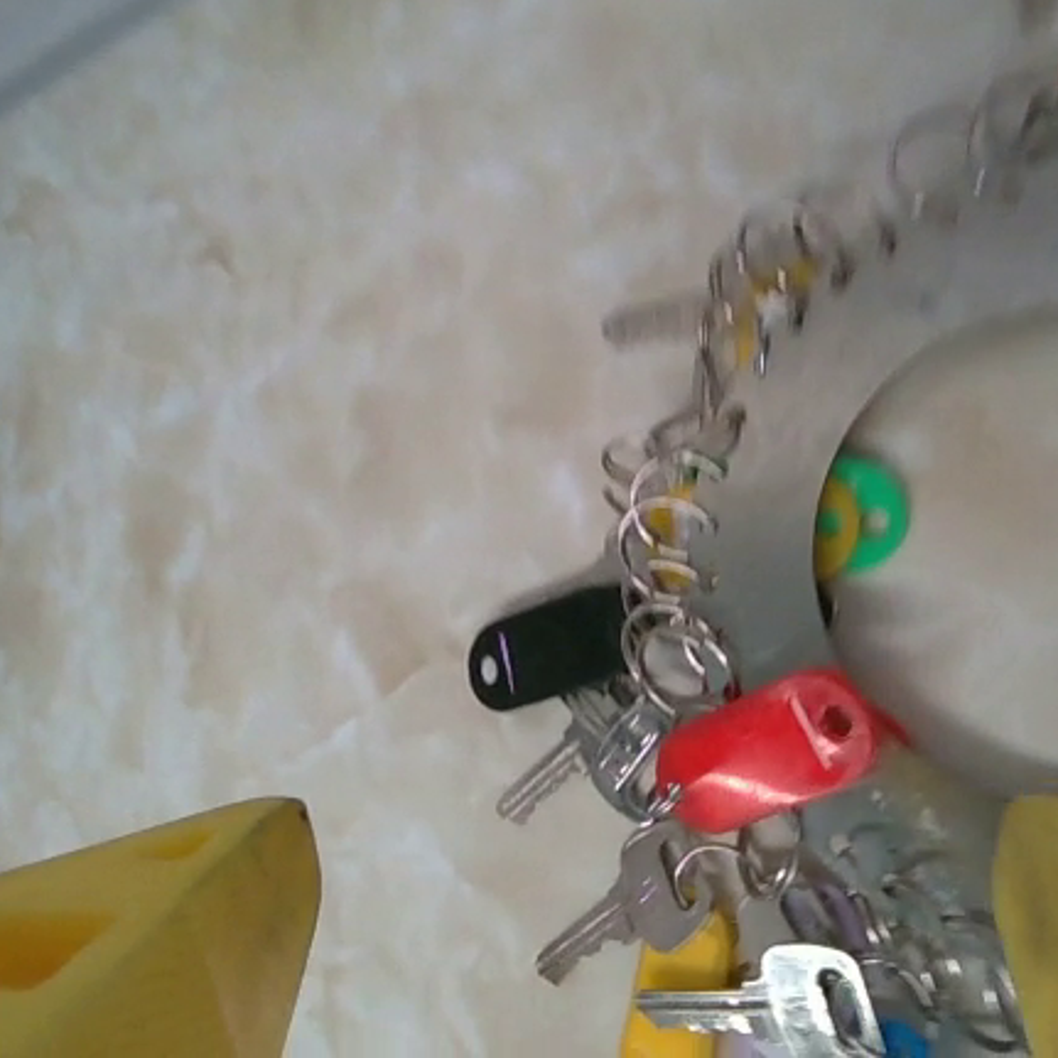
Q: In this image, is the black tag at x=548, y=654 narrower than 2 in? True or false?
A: True.
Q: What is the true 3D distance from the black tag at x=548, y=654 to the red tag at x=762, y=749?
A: 2.6 in.
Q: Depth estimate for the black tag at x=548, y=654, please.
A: 8.9 in.
